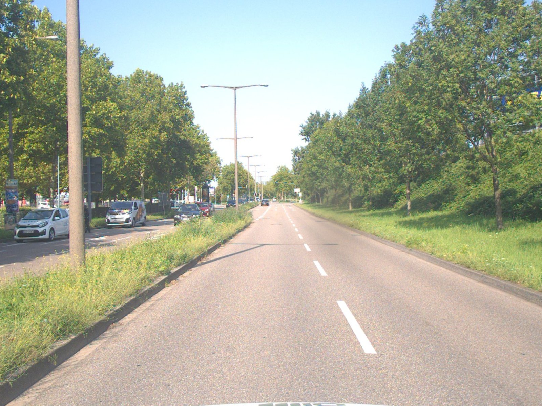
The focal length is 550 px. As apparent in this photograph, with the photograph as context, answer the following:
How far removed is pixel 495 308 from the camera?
317 inches

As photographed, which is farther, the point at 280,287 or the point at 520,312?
the point at 280,287

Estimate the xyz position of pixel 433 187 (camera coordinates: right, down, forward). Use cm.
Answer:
(1387, -125, 4679)

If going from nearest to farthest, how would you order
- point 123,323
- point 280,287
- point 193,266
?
point 123,323
point 280,287
point 193,266

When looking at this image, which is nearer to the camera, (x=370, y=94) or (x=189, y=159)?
(x=370, y=94)

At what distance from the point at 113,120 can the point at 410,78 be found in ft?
67.1

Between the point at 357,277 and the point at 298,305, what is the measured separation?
11.2ft

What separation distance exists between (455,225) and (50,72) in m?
25.3

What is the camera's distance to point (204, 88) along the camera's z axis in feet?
139

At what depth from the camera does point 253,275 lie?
11.5 metres

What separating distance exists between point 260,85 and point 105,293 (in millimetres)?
36924

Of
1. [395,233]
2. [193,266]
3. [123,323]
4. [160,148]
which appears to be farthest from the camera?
[160,148]

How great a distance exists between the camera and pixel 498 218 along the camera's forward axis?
24504 millimetres

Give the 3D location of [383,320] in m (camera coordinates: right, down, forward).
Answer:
(1.49, 1.49, 7.24)

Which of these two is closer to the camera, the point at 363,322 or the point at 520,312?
the point at 363,322

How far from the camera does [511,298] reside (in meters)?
8.86

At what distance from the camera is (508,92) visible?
18.0 meters

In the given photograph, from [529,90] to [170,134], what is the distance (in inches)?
1730

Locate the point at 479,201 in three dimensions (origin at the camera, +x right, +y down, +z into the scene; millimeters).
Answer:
(10740, -98, 28119)

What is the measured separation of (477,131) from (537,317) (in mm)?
15751

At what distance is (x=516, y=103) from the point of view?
59.6 ft

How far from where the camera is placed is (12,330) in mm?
5141

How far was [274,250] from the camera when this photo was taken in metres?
17.5
